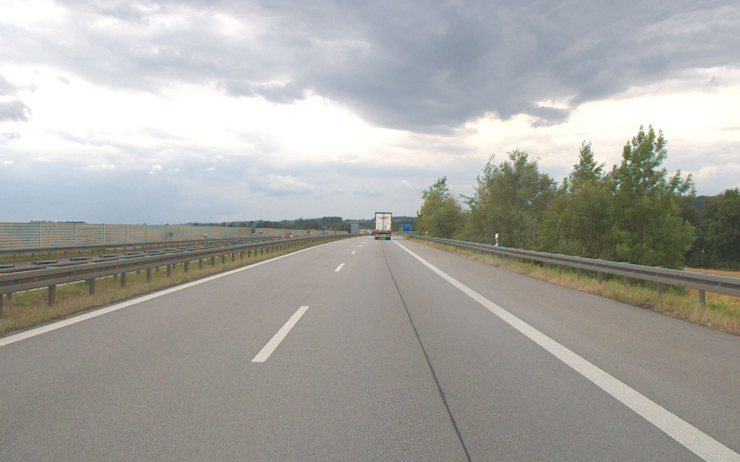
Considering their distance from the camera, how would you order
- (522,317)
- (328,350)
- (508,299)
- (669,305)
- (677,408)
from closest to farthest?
(677,408) < (328,350) < (522,317) < (669,305) < (508,299)

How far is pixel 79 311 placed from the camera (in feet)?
43.8

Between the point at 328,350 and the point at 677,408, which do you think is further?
the point at 328,350

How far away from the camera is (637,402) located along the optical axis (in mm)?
6519

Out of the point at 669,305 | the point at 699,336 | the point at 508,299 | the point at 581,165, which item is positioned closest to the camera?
the point at 699,336

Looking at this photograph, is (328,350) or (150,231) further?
(150,231)

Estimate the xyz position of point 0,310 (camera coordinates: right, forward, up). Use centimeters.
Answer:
(-628, 1270, -128)

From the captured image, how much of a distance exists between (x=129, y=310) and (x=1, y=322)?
2497 mm

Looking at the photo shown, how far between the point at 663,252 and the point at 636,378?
2760 cm

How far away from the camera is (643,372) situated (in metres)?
7.90

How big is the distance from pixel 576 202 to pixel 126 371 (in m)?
32.2

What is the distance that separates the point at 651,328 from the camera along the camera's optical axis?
11.3 metres

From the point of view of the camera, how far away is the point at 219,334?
34.8 ft

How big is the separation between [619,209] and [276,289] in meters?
20.9

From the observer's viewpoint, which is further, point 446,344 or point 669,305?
point 669,305

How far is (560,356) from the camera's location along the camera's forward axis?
29.3 feet

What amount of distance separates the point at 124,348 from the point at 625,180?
28618 mm

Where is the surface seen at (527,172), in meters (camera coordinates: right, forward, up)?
(9.78, 45.38, 3.45)

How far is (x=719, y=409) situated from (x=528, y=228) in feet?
124

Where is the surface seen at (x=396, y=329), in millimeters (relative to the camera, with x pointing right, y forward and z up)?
(398, 11141, -1414)

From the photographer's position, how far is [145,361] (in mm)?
8484

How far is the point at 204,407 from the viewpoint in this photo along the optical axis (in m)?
6.37

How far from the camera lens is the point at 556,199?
3914 cm
